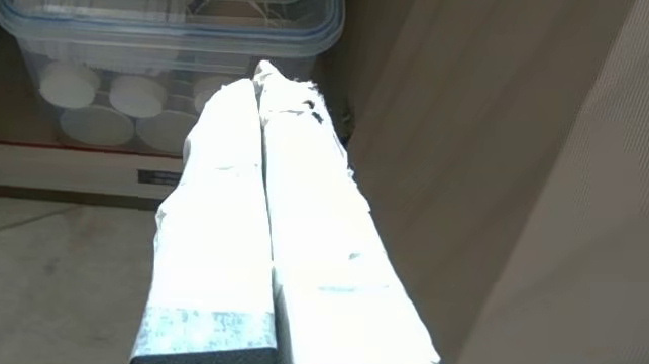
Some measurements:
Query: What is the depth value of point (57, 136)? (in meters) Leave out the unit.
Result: 0.680
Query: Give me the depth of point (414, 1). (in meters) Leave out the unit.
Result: 0.464
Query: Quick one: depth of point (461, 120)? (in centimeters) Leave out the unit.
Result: 39.9
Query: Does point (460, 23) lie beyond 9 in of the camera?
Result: yes
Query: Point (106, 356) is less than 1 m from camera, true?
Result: yes
